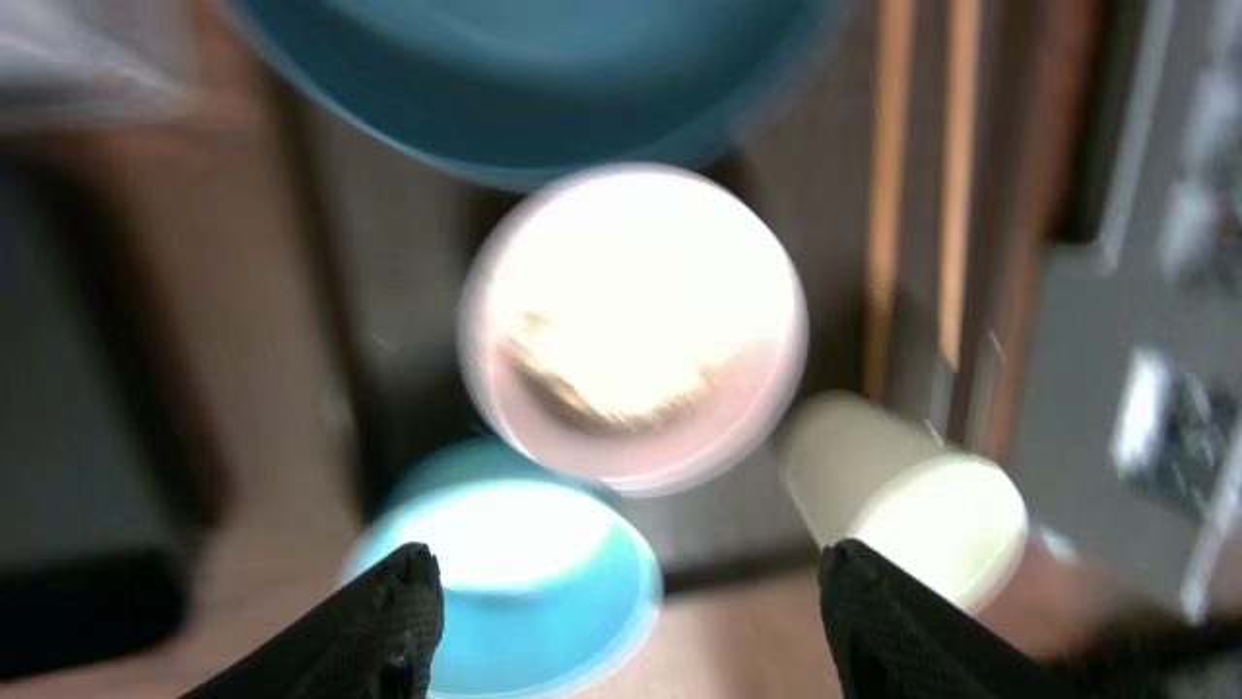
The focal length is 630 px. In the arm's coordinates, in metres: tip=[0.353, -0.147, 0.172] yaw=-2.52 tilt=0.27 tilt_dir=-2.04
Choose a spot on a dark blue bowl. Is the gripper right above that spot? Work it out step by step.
Dark blue bowl: pixel (524, 90)
Spot straight below the gripper: (524, 303)
Gap right in the picture ≈ 0.004 m
Gap up in the picture ≈ 0.077 m
Picture right, in the arm's axes = (cos(yaw), sin(yaw)) = (cos(-2.52), sin(-2.52)) = (-0.813, -0.582)
Picture up, in the arm's axes = (-sin(yaw), cos(yaw)) = (0.582, -0.813)
Move = gap right × picture right + gap up × picture up = 0.004 × (-0.813, -0.582) + 0.077 × (0.582, -0.813) = (0.042, -0.065) m
New position = tip + move = (0.353, -0.147) + (0.042, -0.065) = (0.395, -0.212) m
Distance to move = √(0.042² + (-0.065)²) = 0.077 m
Lined up (within 0.02 m)? 0.077 ≥ 0.02, so no
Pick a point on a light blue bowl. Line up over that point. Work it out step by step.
Light blue bowl: pixel (540, 633)
Spot straight below the gripper: (524, 303)
Gap right in the picture ≈ -0.001 m
Gap up in the picture ≈ -0.154 m
Picture right, in the arm's axes = (cos(yaw), sin(yaw)) = (cos(-2.52), sin(-2.52)) = (-0.813, -0.582)
Picture up, in the arm's axes = (-sin(yaw), cos(yaw)) = (0.582, -0.813)
Move = gap right × picture right + gap up × picture up = -0.001 × (-0.813, -0.582) + (-0.154) × (0.582, -0.813) = (-0.089, 0.126) m
New position = tip + move = (0.353, -0.147) + (-0.089, 0.126) = (0.264, -0.021) m
Distance to move = √((-0.089)² + 0.126²) = 0.154 m
Lined up already (within 0.02 m)? 0.154 ≥ 0.02, so no
